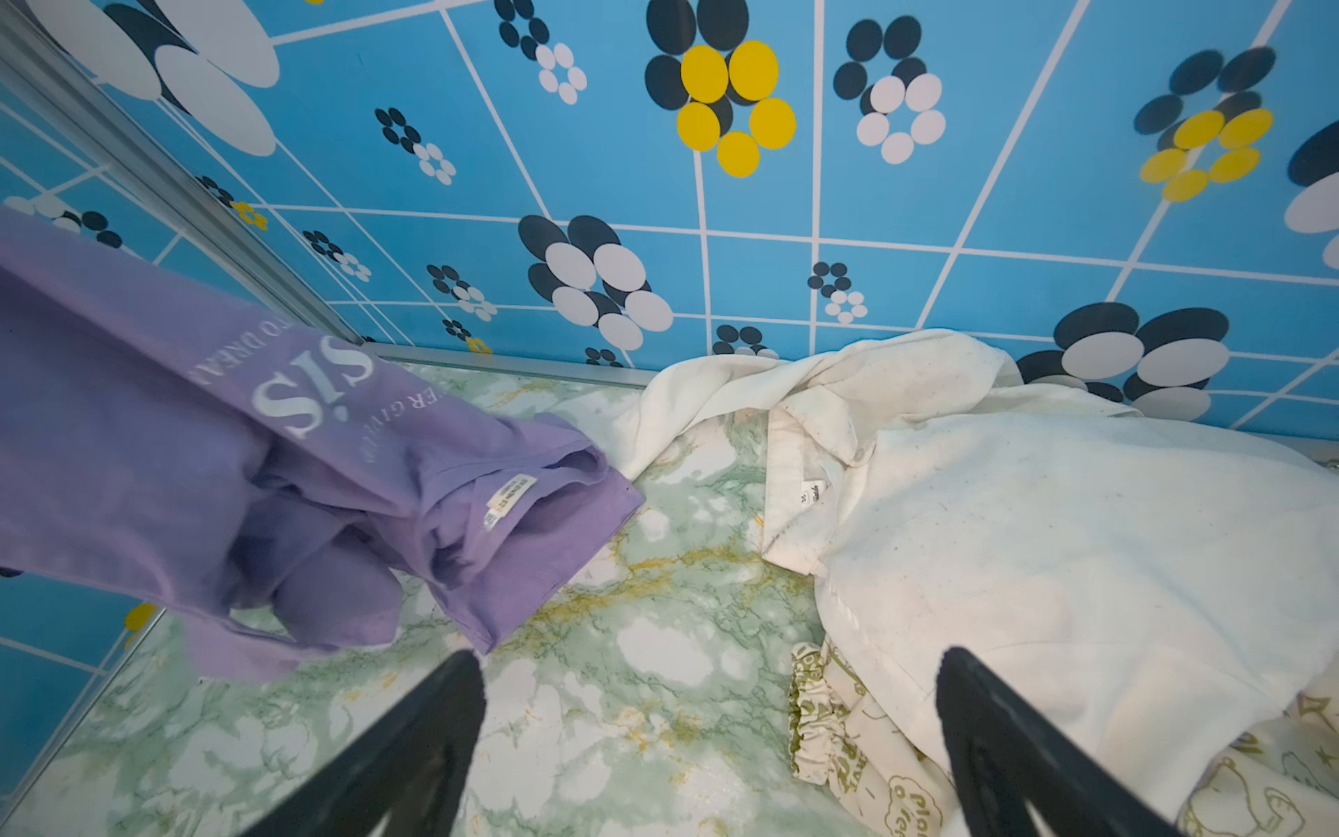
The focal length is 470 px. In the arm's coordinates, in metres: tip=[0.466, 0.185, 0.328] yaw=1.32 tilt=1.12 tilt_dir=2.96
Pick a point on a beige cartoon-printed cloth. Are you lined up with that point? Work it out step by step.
Beige cartoon-printed cloth: pixel (867, 768)
Going straight down, the gripper lands at: (766, 752)
Gap right in the picture ≈ 0.066 m
Gap up in the picture ≈ -0.010 m
Picture right, in the arm's axes = (cos(yaw), sin(yaw)) = (cos(1.32), sin(1.32)) = (0.248, 0.969)
Picture up, in the arm's axes = (-sin(yaw), cos(yaw)) = (-0.969, 0.248)
Move = gap right × picture right + gap up × picture up = 0.066 × (0.248, 0.969) + (-0.010) × (-0.969, 0.248) = (0.026, 0.061) m
Goal = tip + move = (0.466, 0.185) + (0.026, 0.061) = (0.492, 0.246) m
Distance to move = √(0.026² + 0.061²) = 0.066 m
Lined up (within 0.02 m)? 0.066 ≥ 0.02, so no
